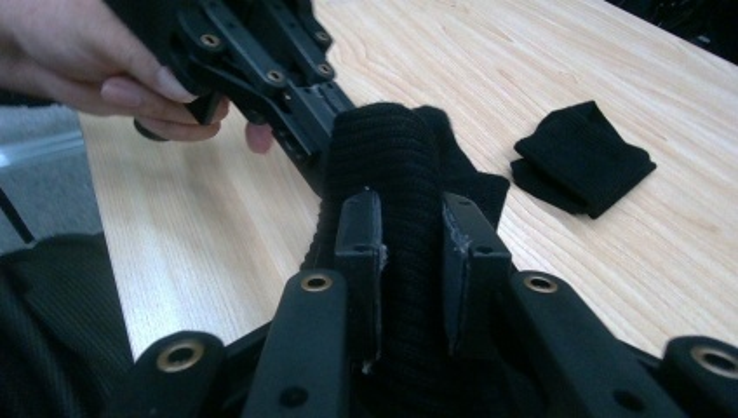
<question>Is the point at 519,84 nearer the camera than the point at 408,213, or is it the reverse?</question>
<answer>point at 408,213</answer>
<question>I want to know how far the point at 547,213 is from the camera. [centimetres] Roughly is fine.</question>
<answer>26</answer>
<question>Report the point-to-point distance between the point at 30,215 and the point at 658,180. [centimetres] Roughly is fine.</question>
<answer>134</answer>
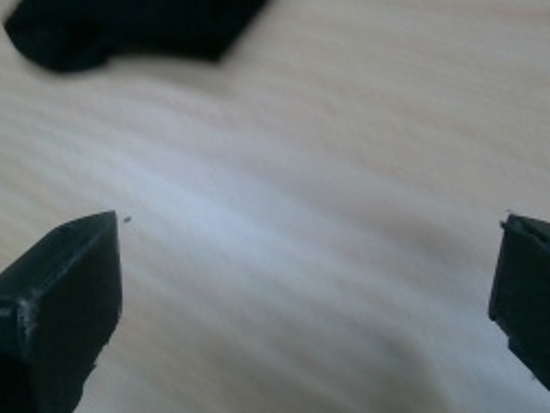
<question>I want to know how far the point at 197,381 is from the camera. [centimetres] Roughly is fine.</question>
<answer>12</answer>
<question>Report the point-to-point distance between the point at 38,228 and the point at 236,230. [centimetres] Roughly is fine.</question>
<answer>6</answer>
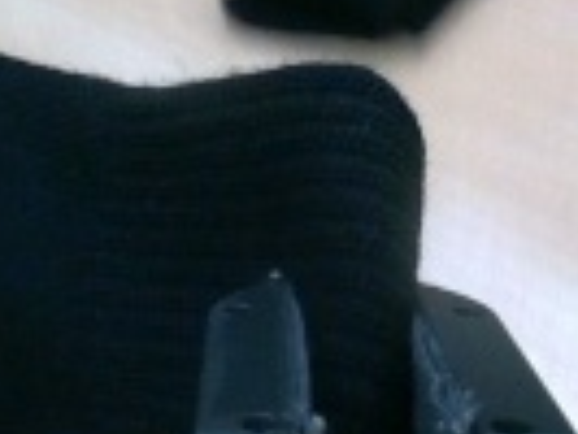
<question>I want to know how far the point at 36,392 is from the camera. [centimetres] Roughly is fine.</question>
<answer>12</answer>
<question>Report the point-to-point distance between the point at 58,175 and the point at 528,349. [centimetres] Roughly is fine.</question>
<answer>13</answer>
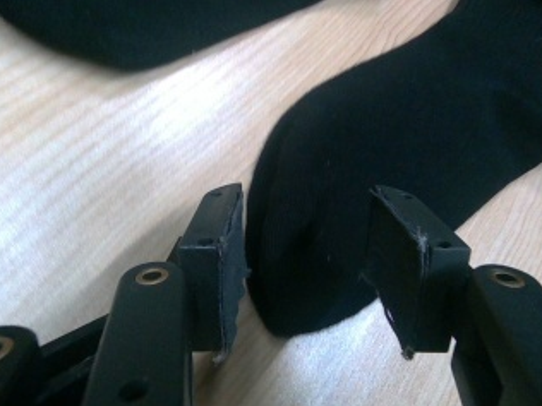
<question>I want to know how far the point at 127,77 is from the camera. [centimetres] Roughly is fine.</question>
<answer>13</answer>
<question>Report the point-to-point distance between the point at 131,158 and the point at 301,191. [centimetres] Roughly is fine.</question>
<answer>6</answer>
